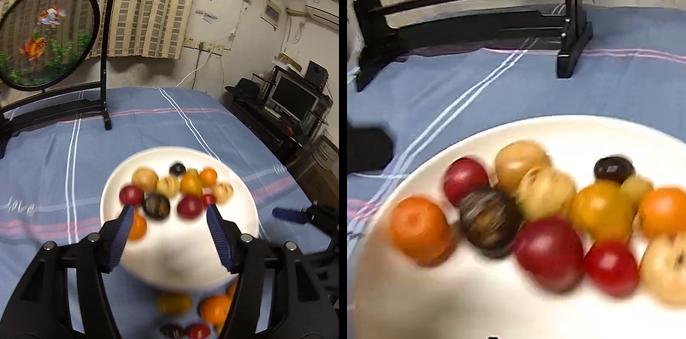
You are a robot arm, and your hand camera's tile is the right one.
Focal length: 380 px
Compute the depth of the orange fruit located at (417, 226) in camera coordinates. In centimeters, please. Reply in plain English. The orange fruit located at (417, 226) has a depth from the camera of 23.8 cm.
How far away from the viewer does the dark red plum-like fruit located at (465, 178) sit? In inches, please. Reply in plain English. The dark red plum-like fruit located at (465, 178) has a depth from the camera of 10.3 in.
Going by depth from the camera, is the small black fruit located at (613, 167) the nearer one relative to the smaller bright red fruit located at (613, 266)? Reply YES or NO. NO
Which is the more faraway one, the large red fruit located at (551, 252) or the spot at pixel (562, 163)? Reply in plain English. Out of the large red fruit located at (551, 252) and the spot at pixel (562, 163), the one further from the camera is the spot at pixel (562, 163).
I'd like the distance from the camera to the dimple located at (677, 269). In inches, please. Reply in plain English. Seen from the camera, the dimple located at (677, 269) lies at a depth of 7.1 in.
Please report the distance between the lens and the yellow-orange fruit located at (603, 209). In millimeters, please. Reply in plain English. The distance between the lens and the yellow-orange fruit located at (603, 209) is 220 mm.
